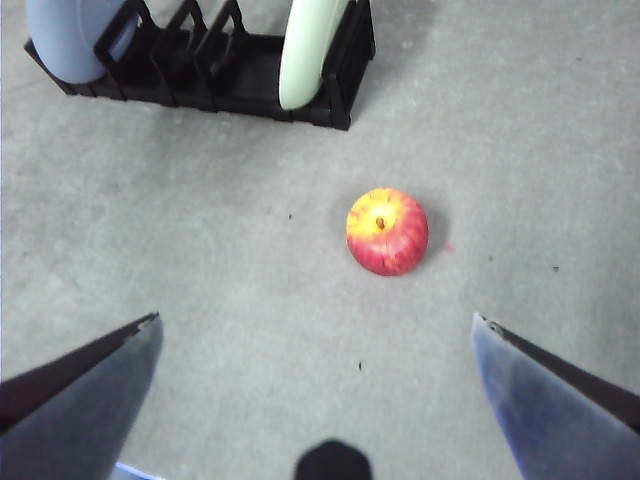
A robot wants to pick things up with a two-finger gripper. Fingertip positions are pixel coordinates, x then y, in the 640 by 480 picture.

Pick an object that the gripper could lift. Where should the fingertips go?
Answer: [[336, 244], [439, 230]]

